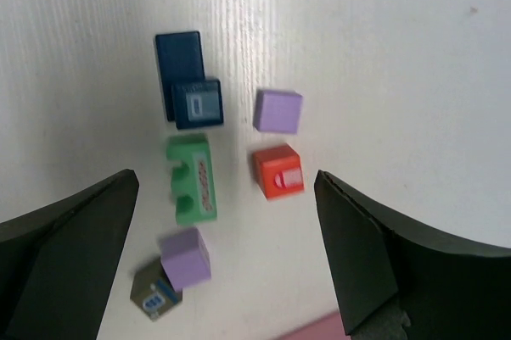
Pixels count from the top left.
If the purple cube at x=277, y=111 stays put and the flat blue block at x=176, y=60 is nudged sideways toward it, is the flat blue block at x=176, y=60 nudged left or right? right
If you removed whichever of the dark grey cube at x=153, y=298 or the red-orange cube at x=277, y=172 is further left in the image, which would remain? the red-orange cube
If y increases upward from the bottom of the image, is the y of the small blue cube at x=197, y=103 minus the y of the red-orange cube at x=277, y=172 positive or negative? positive
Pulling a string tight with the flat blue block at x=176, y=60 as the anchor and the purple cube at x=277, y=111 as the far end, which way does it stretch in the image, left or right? right
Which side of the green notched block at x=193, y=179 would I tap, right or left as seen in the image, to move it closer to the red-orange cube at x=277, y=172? left
